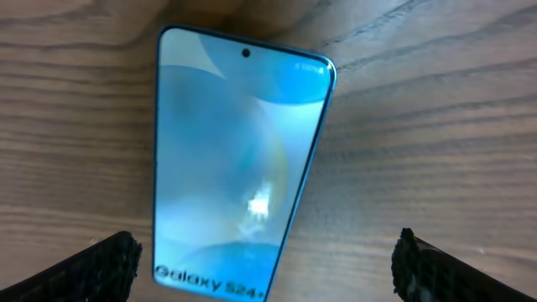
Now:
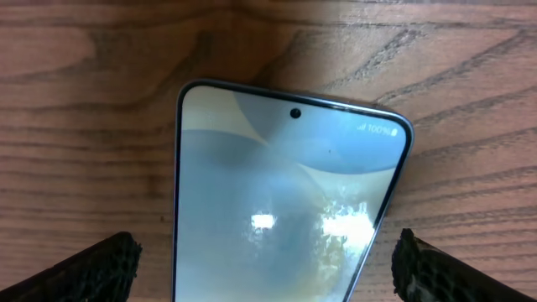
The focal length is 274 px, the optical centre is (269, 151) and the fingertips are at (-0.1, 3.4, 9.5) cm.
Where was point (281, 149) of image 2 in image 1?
[236, 83]
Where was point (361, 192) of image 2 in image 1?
[299, 121]
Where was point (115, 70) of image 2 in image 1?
[109, 16]
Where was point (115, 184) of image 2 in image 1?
[107, 114]
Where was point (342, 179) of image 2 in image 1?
[284, 109]
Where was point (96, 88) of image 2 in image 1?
[94, 30]
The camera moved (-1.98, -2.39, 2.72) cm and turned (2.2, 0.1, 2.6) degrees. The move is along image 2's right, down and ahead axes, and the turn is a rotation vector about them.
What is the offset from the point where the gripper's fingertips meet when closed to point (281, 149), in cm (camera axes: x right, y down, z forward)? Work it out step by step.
Match in image 1: (236, 83)
Lens distortion: small
With the camera's turn undone = (236, 83) rotated by (-2.2, -0.1, -2.6) degrees = (233, 96)
Disparity in y = 96 - 149 = -53 px
Pixels from centre = 96 - 151 = -55 px
Depth = (focal length × move down - pixels from centre × move ahead) / disparity = (274 × (-2.39) - (-55) × 2.72) / (-53) = (-654.86 - (-149.6)) / (-53) = -505.26 / (-53) = 9.5 cm
Right of the camera = (x - centre x) × depth / focal length = (281 - 269) × 9.5 / 274 = 0.4 cm
Down from the camera = (y - centre y) × depth / focal length = (149 - 151) × 9.5 / 274 = -0.1 cm
From the fingertips = (right, down, depth) - fingertips = (0.4, -0.1, 9.5) - (-0.1, 3.4, 9.5) = (0.5, -3.5, 0.0) cm
Between the fingers? no
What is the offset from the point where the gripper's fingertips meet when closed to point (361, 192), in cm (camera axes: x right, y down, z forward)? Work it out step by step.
Match in image 1: (299, 121)
Lens distortion: small
With the camera's turn undone = (299, 121) rotated by (-2.2, -0.1, -2.6) degrees = (297, 130)
Disparity in x = 297 - 361 = -64 px
Pixels from centre = 297 - 269 = 28 px
Depth = (focal length × move right - pixels from centre × move ahead) / disparity = (274 × (-1.98) - 28 × 2.72) / (-64) = (-542.52 - 76.16) / (-64) = -618.68 / (-64) = 9.7 cm
Right of the camera = (x - centre x) × depth / focal length = (361 - 269) × 9.7 / 274 = 3.3 cm
Down from the camera = (y - centre y) × depth / focal length = (192 - 151) × 9.7 / 274 = 1.5 cm
From the fingertips = (right, down, depth) - fingertips = (3.3, 1.5, 9.7) - (-0.1, 3.4, 9.5) = (3.4, -1.9, 0.2) cm
Between the fingers? maybe
